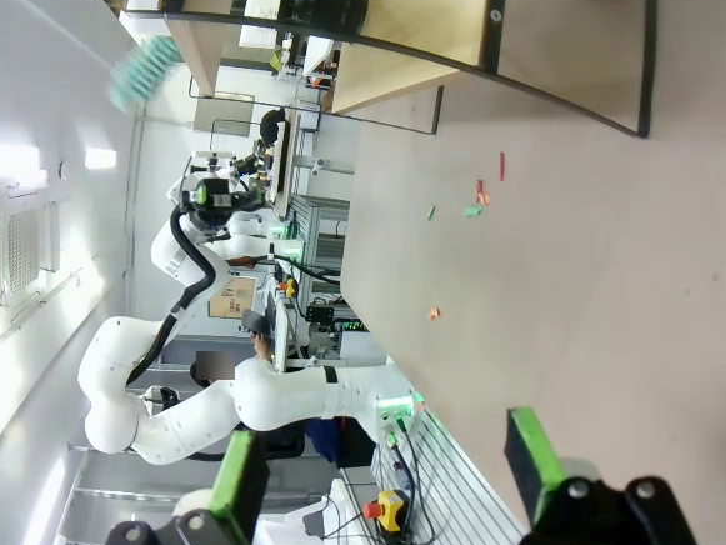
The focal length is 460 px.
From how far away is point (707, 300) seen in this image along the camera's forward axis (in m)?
0.239

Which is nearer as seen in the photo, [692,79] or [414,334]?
[692,79]

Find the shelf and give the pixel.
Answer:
(410, 40)

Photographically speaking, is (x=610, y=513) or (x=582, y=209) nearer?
(x=610, y=513)

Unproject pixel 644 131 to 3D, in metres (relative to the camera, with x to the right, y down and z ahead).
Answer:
(0.214, -0.110, 0.292)

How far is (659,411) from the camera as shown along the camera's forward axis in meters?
0.270

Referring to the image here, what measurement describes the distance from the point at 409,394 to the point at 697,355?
695 millimetres

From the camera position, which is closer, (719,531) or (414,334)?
(719,531)

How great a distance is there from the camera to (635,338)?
12.01 inches

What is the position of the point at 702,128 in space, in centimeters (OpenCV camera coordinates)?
(23.4, -10.3, 24.2)

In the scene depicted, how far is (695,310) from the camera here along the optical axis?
0.249m

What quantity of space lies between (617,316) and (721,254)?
4.39 inches

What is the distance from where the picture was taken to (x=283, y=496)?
10.030 ft

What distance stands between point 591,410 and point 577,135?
24.6 centimetres

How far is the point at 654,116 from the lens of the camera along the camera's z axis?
28.6 centimetres

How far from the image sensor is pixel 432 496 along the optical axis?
79.5 cm

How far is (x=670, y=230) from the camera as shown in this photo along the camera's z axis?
0.910ft

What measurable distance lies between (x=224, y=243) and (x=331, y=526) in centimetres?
145.1
